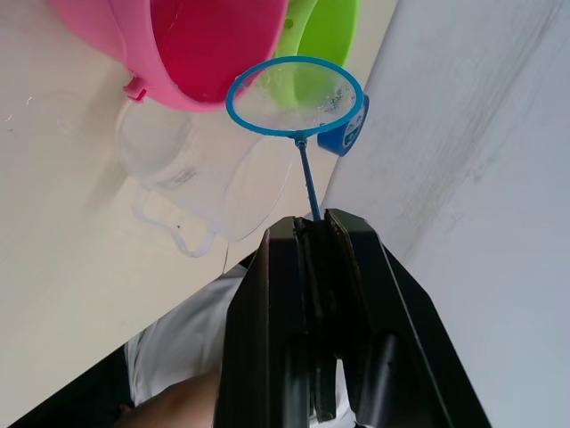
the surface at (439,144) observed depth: 71.6 centimetres
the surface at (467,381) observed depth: 5.8 centimetres
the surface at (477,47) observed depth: 63.2 centimetres
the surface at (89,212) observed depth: 27.1 centimetres
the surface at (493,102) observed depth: 64.7 centimetres
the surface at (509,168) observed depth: 66.8 centimetres
